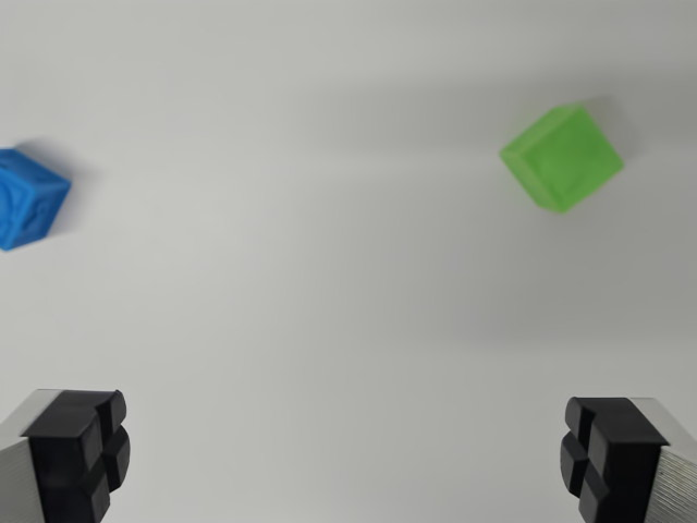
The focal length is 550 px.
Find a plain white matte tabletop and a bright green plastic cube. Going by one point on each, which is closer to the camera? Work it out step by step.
Plain white matte tabletop: at (327, 305), depth ≈ 46.1 cm
Bright green plastic cube: at (562, 157), depth ≈ 38.7 cm
Comparison: 38.7 < 46.1
Closer: bright green plastic cube
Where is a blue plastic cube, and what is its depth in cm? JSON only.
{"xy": [28, 198], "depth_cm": 39.2}
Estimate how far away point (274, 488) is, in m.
0.499
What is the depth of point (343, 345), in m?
0.469
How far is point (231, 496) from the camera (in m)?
0.500
